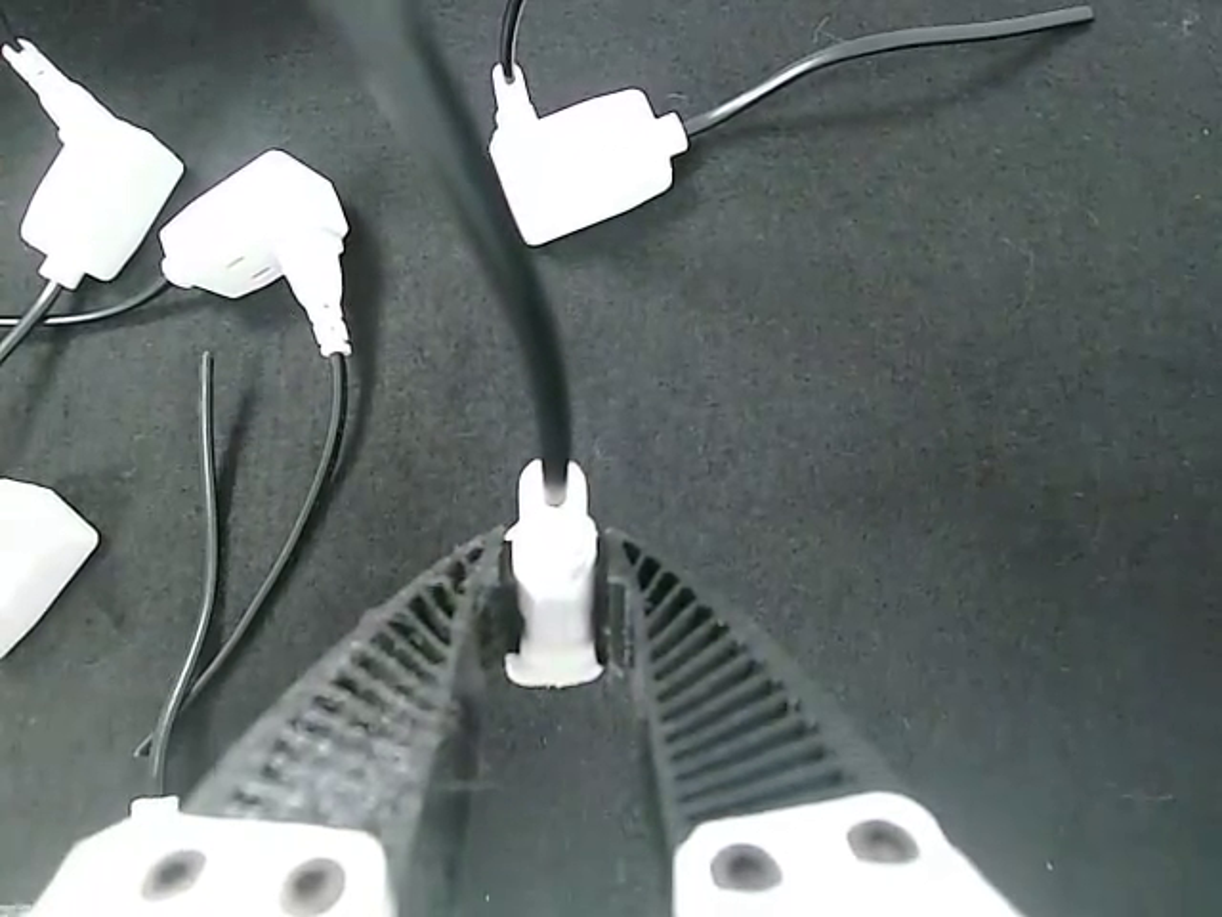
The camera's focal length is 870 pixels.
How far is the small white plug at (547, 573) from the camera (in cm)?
13.1
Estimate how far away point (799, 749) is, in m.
0.09
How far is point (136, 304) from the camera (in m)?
0.28
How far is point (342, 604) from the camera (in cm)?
25.0
